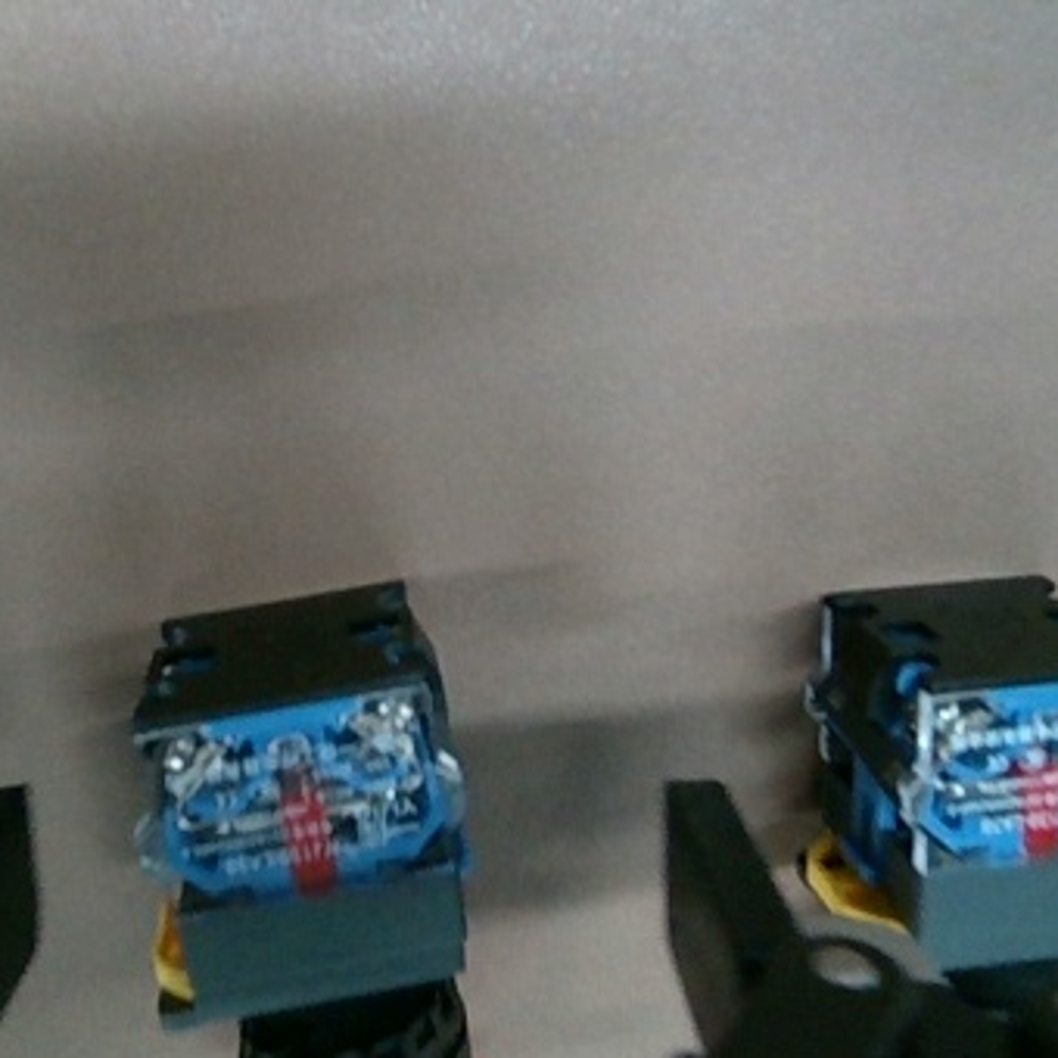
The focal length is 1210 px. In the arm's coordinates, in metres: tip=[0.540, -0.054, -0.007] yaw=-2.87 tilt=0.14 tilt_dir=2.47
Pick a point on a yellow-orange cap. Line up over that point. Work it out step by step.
Yellow-orange cap: pixel (847, 885)
Going straight down, the gripper lands at: (348, 816)
Error right in the image ≈ 0.063 m
Error up in the image ≈ -0.003 m
Image right, in the arm's axes = (cos(yaw), sin(yaw)) = (cos(-2.87), sin(-2.87)) = (-0.963, -0.268)
Image up, in the arm's axes = (-sin(yaw), cos(yaw)) = (0.268, -0.963)
Move = error right * image right + error up * image up = 0.063 * (-0.963, -0.268) + (-0.003) * (0.268, -0.963) = (-0.061, -0.014) m
Target = tip + move = (0.540, -0.054) + (-0.061, -0.014) = (0.479, -0.068) m
Distance to move = sqrt((-0.061)^2 + (-0.014)^2) = 0.063 m
Lined up already (within 0.02 m)? 0.063 >= 0.02, so no
